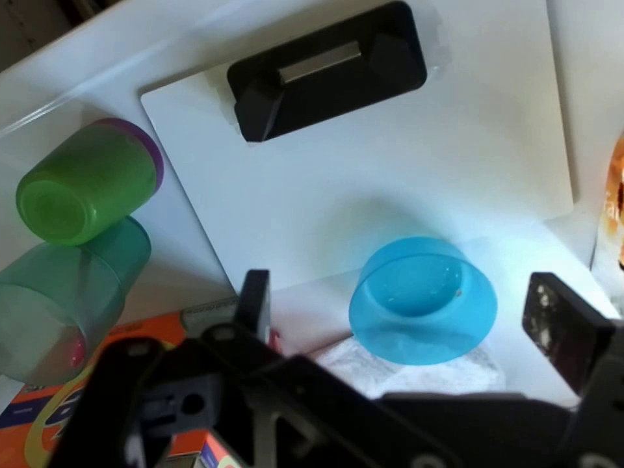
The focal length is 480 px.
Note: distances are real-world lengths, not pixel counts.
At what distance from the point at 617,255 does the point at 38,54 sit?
466mm

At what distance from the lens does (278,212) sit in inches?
16.19

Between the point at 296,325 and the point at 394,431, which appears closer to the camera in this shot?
the point at 394,431

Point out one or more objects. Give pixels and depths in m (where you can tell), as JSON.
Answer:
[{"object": "blue bowl", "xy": [418, 299], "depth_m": 0.440}, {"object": "green cup", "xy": [95, 178], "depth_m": 0.324}, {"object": "clear teal cup", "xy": [43, 299]}]

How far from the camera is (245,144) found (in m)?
0.385

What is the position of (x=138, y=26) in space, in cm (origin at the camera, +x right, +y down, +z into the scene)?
(-13.0, -15.4, 35.5)

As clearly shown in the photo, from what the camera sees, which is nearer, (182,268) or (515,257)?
(515,257)

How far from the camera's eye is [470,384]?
1.460 feet

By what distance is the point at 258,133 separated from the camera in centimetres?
33.0

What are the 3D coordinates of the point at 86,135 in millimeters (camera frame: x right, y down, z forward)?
(-169, -74, 355)

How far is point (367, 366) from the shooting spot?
45.1 centimetres

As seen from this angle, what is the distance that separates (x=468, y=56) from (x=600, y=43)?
8.9 cm

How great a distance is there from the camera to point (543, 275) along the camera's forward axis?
15.0 cm

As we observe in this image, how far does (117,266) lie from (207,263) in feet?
0.298

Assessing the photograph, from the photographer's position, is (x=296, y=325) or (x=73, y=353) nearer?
(x=73, y=353)

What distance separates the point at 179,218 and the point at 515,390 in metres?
0.367

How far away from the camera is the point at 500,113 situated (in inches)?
14.09

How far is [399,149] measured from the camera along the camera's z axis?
1.234 feet
